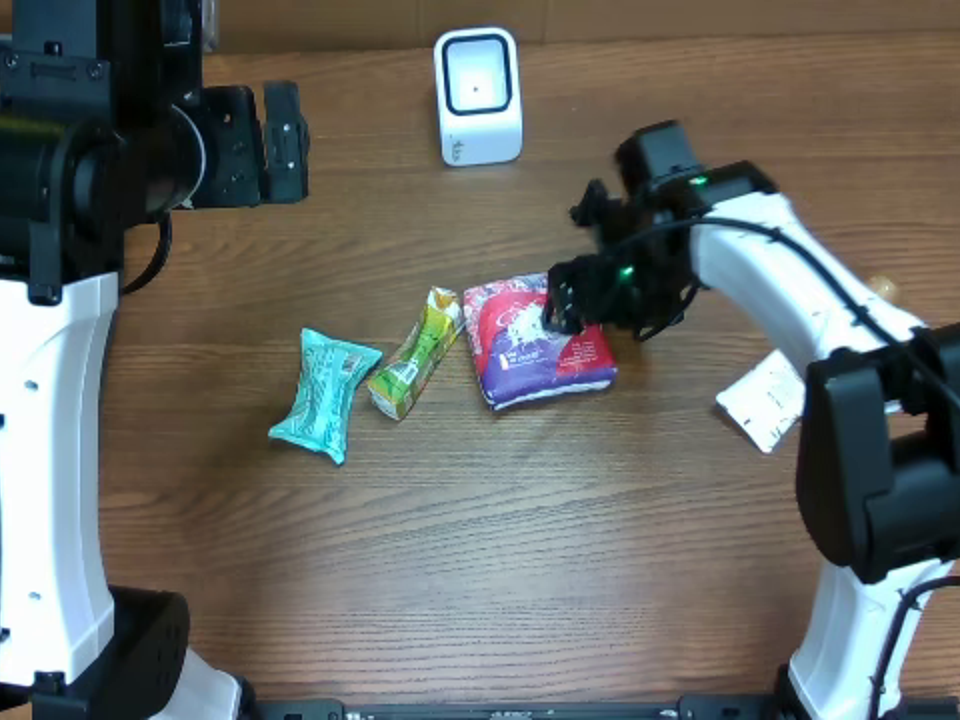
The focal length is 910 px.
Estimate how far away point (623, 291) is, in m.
0.791
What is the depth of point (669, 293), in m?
0.778
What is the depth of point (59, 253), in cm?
34.6
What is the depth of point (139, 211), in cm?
39.7
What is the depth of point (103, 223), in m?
0.365
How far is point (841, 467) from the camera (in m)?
0.483
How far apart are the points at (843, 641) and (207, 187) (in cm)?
48.7
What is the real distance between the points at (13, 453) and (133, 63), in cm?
17.9
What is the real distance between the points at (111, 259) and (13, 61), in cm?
9.5
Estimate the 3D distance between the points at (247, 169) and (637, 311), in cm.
41.2
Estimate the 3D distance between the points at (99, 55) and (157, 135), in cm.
5.8
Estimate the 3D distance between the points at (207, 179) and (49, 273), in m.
0.172
